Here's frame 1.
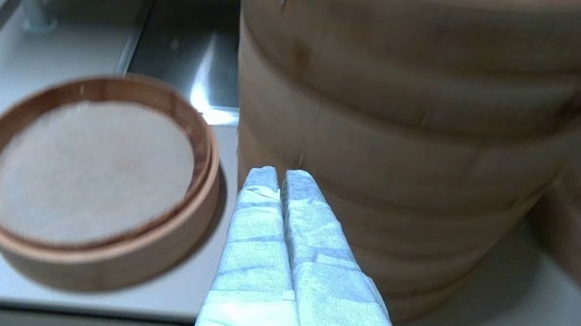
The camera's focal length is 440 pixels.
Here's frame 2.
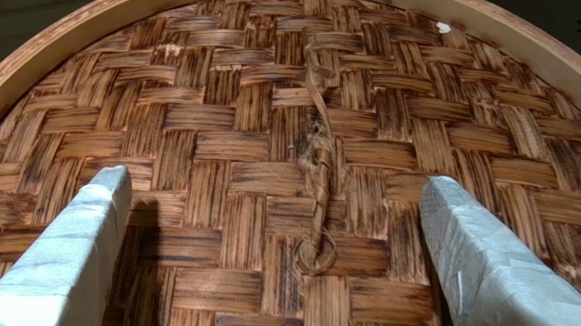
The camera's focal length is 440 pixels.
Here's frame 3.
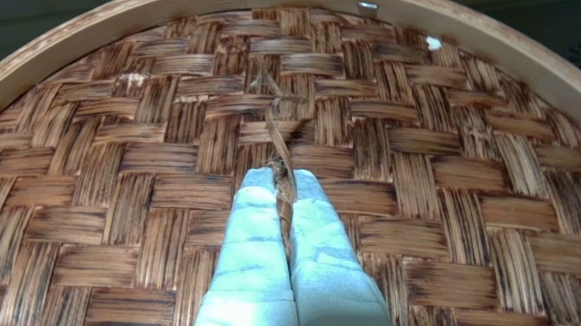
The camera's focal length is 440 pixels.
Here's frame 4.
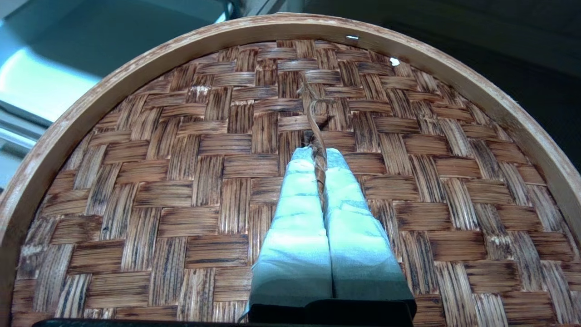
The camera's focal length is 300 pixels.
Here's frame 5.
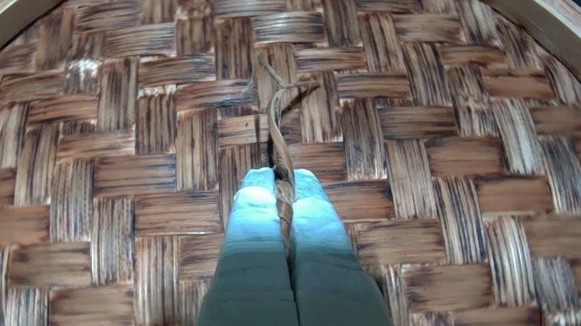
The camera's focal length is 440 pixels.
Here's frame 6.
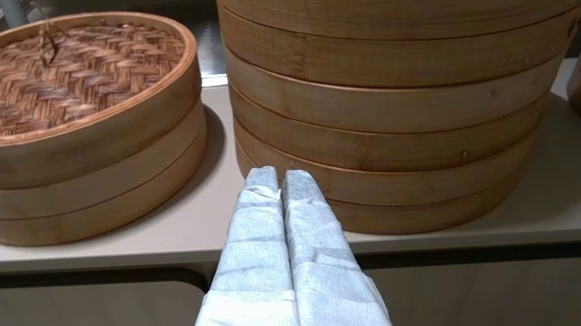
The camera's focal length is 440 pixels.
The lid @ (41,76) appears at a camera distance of 0.381 m.
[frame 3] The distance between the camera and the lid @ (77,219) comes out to 0.136 m.
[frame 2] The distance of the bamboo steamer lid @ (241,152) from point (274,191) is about 0.019 m.
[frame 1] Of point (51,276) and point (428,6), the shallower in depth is point (428,6).
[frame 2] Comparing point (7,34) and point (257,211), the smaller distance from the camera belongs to point (257,211).
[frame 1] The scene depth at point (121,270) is 0.408 m.
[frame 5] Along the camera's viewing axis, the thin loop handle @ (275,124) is 0.146 m out.
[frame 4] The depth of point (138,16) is 0.616 m.
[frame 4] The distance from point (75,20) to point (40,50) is 0.097 m.
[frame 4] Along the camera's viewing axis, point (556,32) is 0.558 m out.
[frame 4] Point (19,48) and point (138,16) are 0.226 m apart.
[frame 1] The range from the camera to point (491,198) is 0.299 m.
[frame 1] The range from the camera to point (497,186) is 0.290 m.
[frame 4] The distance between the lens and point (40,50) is 0.569 m.
